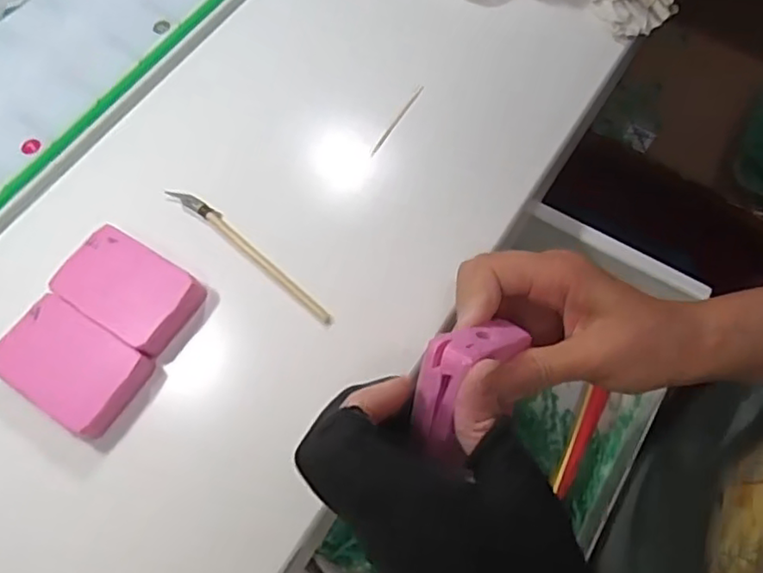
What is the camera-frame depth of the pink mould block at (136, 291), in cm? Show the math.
Opposite edges: (73, 253), (184, 327)
Actual size across the line of sight ≈ 7.2 cm
Size in the image = √((184 - 73)² + (327 - 253)²) = 133 px
Focal length ≈ 630 px
Depth = focal length · actual size / size in the image = 630 · 7.2 / 133 = 34.1 cm
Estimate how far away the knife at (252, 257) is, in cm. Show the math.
Opposite edges: (175, 191), (333, 321)
Actual size across the line of sight ≈ 11.6 cm
Size in the image = √((333 - 175)² + (321 - 191)²) = 205 px
Depth = focal length · actual size / size in the image = 630 · 11.6 / 205 = 35.6 cm
